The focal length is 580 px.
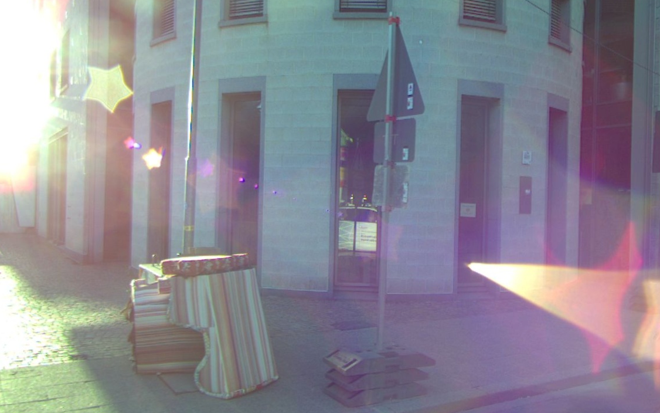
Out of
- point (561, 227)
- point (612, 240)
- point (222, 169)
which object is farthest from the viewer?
point (612, 240)

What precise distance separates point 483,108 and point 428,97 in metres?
1.24

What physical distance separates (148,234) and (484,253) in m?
5.98

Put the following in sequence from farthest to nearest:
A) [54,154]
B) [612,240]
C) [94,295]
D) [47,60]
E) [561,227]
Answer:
[47,60] > [54,154] > [612,240] > [561,227] > [94,295]

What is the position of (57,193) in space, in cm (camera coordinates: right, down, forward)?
(-827, -38, 1720)

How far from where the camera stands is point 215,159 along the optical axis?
9349 mm

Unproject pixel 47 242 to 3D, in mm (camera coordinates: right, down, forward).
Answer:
(-8923, 1088, 17911)

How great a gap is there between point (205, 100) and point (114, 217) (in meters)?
15.0

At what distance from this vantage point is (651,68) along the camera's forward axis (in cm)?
1111

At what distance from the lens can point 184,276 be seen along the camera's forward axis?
4.60 m

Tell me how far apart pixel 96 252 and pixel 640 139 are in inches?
474

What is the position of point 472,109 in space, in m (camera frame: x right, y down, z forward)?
(2.72, -1.79, 11.19)

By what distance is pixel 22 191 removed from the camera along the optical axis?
23034 mm

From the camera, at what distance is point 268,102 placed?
901cm

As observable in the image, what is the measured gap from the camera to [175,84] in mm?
9824

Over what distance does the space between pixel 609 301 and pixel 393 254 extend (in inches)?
131

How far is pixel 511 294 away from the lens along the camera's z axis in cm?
926

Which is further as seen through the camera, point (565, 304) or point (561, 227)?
point (561, 227)

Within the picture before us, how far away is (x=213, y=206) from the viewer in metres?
9.38

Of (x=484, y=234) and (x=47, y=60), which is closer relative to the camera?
(x=484, y=234)

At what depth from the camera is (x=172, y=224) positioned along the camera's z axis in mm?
9916

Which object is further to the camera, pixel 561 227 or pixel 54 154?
pixel 54 154

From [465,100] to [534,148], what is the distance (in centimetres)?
145
